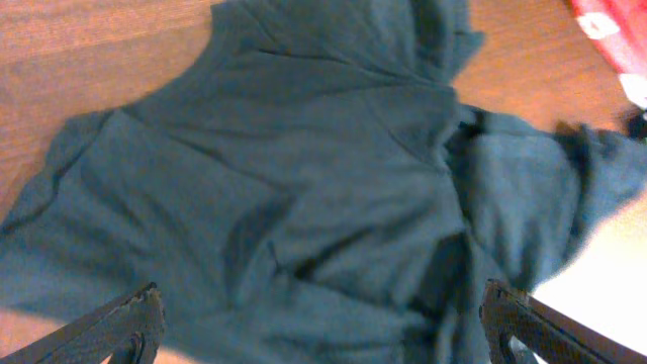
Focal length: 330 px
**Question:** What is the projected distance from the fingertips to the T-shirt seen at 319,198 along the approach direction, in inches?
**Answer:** 8.6

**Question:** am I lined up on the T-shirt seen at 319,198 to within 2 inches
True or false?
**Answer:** False

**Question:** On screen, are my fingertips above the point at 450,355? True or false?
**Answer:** True

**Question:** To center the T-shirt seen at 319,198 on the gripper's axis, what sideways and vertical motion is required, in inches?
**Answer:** 0.2 to the left, 3.4 down

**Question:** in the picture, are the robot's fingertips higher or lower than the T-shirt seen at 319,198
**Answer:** Lower

